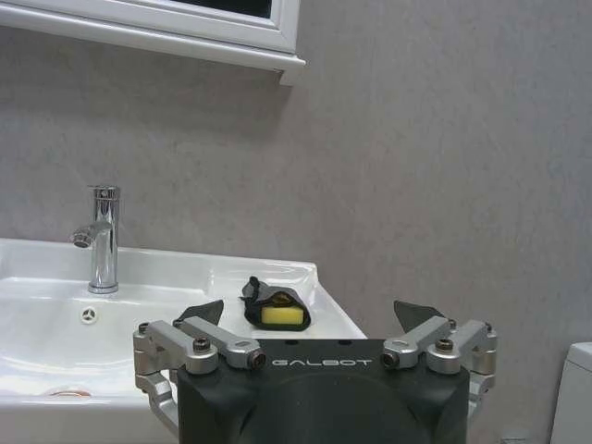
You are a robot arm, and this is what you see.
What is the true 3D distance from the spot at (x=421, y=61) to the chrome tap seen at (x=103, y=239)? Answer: roughly 726 mm
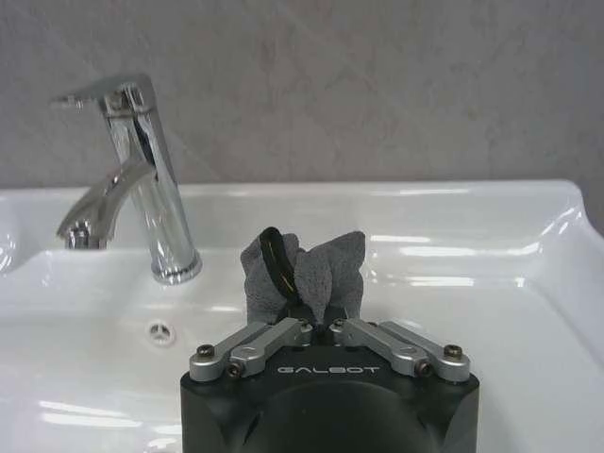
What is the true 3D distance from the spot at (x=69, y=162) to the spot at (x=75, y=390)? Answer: roughly 238 mm
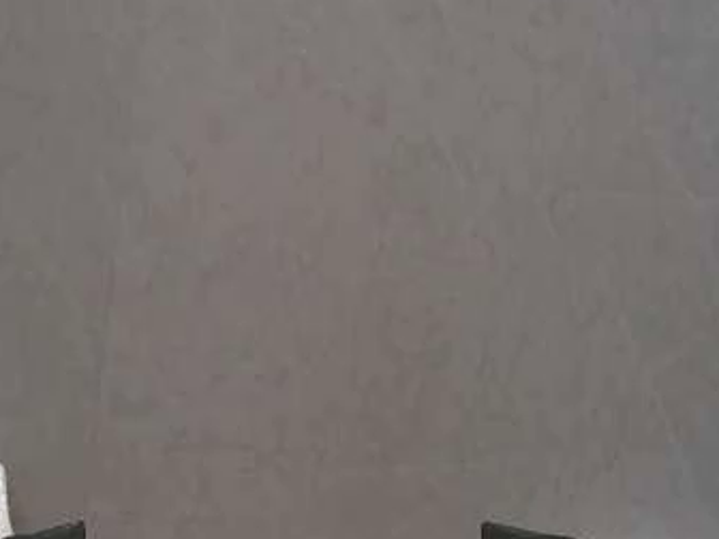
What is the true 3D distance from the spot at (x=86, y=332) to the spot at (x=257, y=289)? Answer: roughly 146 mm
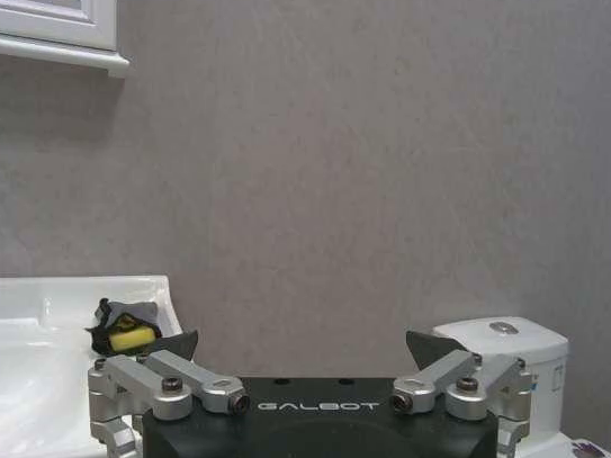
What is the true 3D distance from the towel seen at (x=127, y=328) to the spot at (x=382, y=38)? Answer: roughly 689 mm
